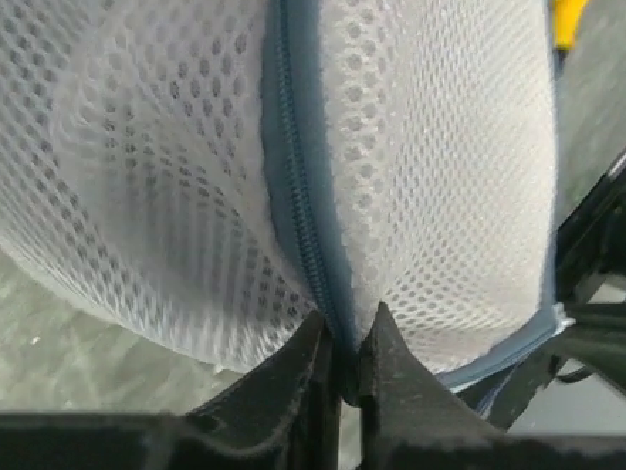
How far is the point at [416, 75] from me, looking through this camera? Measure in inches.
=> 5.9 inches
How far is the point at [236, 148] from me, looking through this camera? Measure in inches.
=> 4.9 inches
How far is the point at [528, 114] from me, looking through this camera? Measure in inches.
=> 7.4 inches
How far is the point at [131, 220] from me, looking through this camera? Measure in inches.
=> 5.5 inches
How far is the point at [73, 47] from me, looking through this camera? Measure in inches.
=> 5.2 inches
